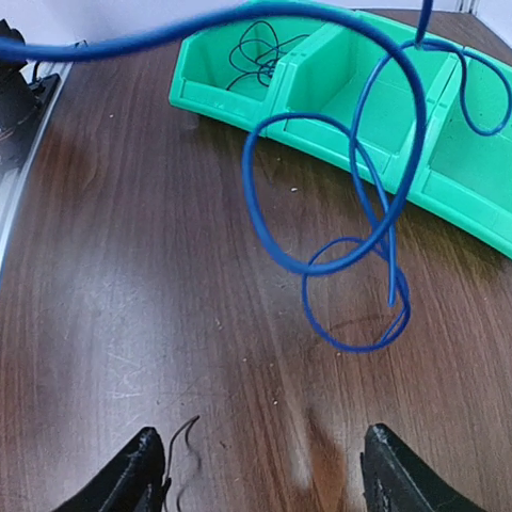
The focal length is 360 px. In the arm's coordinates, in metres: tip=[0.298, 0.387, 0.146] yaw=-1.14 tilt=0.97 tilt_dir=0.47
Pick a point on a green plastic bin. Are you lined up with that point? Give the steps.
Green plastic bin: pixel (324, 79)
Where the gripper would land if it went straight down: (278, 451)
Gap right in the image ≈ 0.058 m
Gap up in the image ≈ 0.303 m
Image right, in the arm's axes = (cos(yaw), sin(yaw)) = (cos(-1.14), sin(-1.14)) = (0.418, -0.909)
Image up, in the arm's axes = (-sin(yaw), cos(yaw)) = (0.909, 0.418)
Move = gap right × image right + gap up × image up = 0.058 × (0.418, -0.909) + 0.303 × (0.909, 0.418) = (0.300, 0.074) m
Target = tip + move = (0.298, 0.387) + (0.300, 0.074) = (0.598, 0.461) m
Distance to move = √(0.300² + 0.074²) = 0.309 m
Lined up (within 0.02 m)? 0.309 ≥ 0.02, so no
